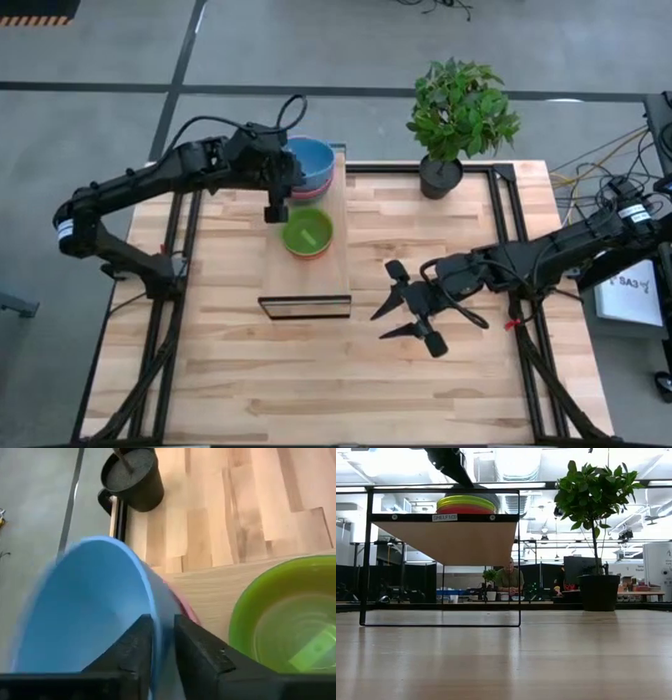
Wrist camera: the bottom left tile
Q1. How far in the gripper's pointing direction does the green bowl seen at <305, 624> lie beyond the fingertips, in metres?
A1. Ignoring sideways offset, the green bowl seen at <305, 624> is ahead of the fingertips along the gripper's pointing direction by 0.073 metres.

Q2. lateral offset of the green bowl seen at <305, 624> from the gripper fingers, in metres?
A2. The lateral offset of the green bowl seen at <305, 624> from the gripper fingertips is 0.123 metres to the right.

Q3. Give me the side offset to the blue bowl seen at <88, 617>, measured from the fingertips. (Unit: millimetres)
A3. Relative to the jaws, the side-to-side position of the blue bowl seen at <88, 617> is 54 millimetres to the left.

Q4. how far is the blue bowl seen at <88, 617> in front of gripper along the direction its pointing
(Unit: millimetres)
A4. Projected onto the approach axis, the distance from the fingertips to the blue bowl seen at <88, 617> comes to 77 millimetres.

